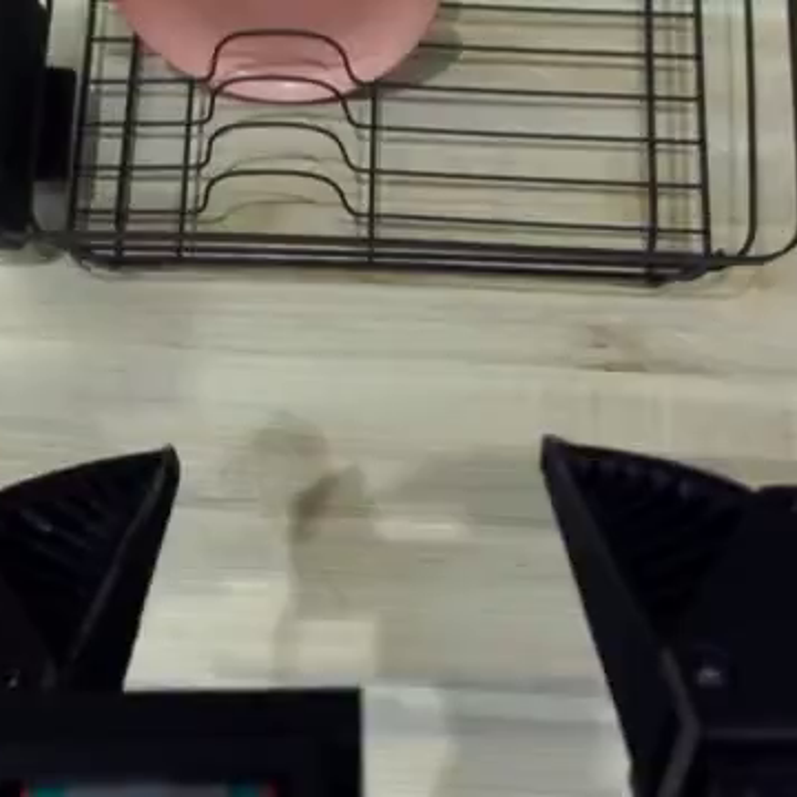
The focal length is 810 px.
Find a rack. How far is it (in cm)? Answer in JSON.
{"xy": [576, 145], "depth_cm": 49.1}
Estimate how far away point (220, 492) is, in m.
0.459
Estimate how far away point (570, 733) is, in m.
0.437
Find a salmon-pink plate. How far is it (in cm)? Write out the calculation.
Pixel: (282, 52)
Edges: (153, 50), (412, 50)
Size in the image = 412 - 153 = 259 px
True size: about 14.6 cm
Distance = focal length * true size / size in the image = 810 * 14.6 / 259 = 45.7 cm
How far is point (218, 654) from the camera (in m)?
0.444
